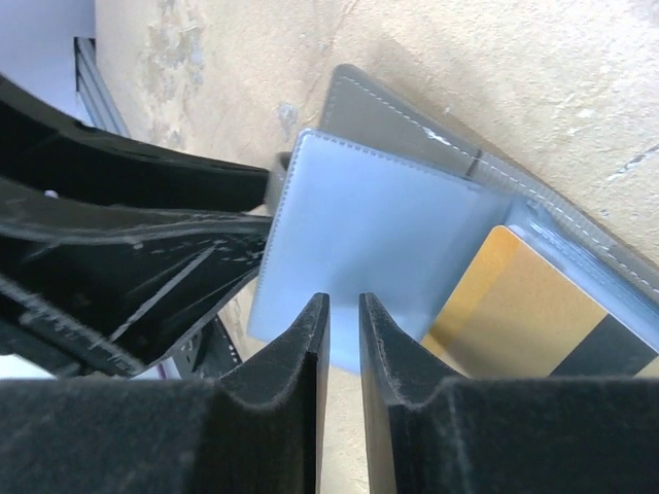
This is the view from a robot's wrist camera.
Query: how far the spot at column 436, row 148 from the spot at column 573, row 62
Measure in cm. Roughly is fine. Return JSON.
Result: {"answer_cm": 5}
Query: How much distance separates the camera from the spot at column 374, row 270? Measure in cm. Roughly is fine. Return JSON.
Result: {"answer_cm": 14}
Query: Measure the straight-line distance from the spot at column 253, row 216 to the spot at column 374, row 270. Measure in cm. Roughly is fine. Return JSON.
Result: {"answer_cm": 5}
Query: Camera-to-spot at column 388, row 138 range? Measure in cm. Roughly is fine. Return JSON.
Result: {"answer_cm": 15}
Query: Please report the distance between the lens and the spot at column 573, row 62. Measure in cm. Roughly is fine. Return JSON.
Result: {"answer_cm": 11}
